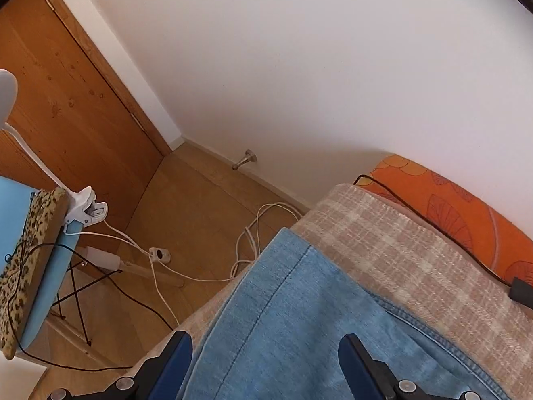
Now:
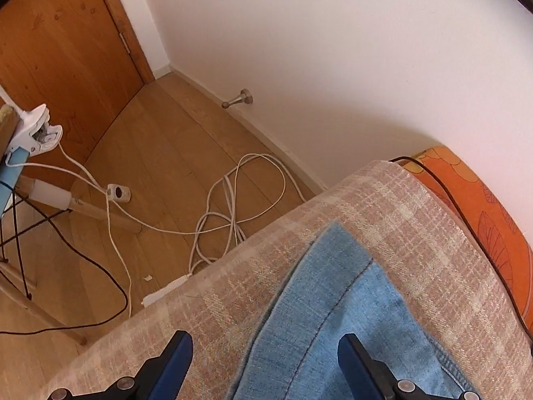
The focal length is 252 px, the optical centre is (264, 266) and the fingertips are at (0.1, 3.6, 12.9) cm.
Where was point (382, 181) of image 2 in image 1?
[335, 199]
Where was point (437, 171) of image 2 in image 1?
[384, 177]
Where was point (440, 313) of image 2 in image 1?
[389, 278]
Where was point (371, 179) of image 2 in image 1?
[328, 200]
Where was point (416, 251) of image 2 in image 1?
[363, 240]
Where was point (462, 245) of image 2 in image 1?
[407, 225]
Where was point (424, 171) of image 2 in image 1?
[372, 182]
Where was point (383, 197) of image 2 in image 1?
[335, 210]
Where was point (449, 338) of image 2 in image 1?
[401, 295]
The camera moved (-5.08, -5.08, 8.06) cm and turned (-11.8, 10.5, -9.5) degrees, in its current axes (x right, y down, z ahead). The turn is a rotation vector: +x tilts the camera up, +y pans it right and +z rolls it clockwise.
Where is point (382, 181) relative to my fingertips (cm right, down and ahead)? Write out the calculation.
Same point in image 1: (335, 199)
Lens distortion: too large to triangulate
Depth by eye ~ 19.2 cm
Right of the camera ~ 10.3 cm
Down from the camera ~ -7.4 cm
Offset = (right, down, depth) - fingertips = (10.3, -7.4, 19.2) - (0.1, 3.6, 12.9) = (10.2, -11.0, 6.3) cm
If I closed now, would that point be between the fingertips? no
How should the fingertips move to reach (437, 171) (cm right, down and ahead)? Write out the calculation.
Same point in image 1: (384, 177)
Lens distortion: too large to triangulate
Depth by eye ~ 19.9 cm
Right of the camera ~ 17.9 cm
Down from the camera ~ -9.8 cm
Offset = (right, down, depth) - fingertips = (17.9, -9.8, 19.9) - (0.1, 3.6, 12.9) = (17.8, -13.4, 7.0) cm
If I closed now, would that point be between the fingertips? no
